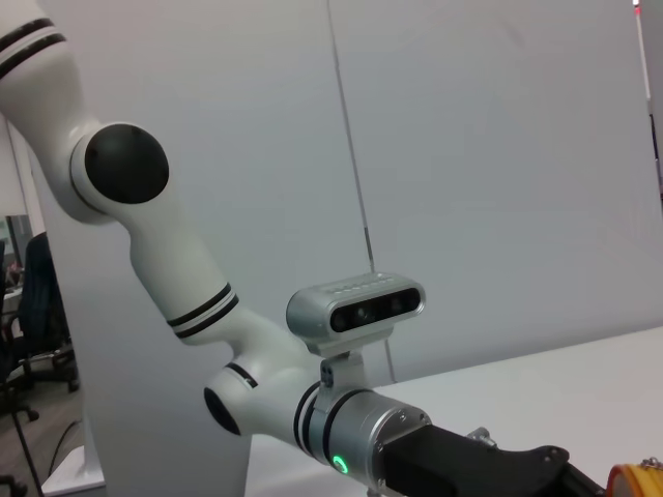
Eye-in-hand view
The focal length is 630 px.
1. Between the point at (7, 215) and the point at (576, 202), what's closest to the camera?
The point at (576, 202).
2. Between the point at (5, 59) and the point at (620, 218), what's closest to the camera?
The point at (5, 59).
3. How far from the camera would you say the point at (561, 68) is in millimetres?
834 millimetres.
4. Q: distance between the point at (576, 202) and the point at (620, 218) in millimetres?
65 millimetres.
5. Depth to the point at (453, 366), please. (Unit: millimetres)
883 millimetres.
